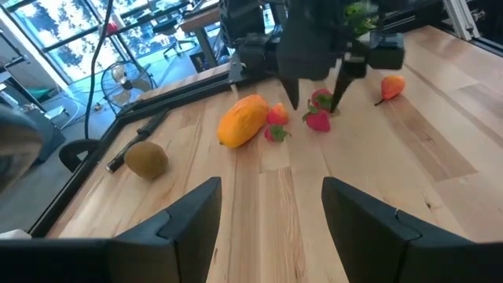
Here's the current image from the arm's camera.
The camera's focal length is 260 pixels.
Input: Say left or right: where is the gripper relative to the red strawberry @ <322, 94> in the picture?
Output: left
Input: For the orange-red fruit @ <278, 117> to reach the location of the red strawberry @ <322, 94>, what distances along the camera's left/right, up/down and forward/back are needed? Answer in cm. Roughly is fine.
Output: 6 centimeters to the right, then 3 centimeters up, then 2 centimeters back
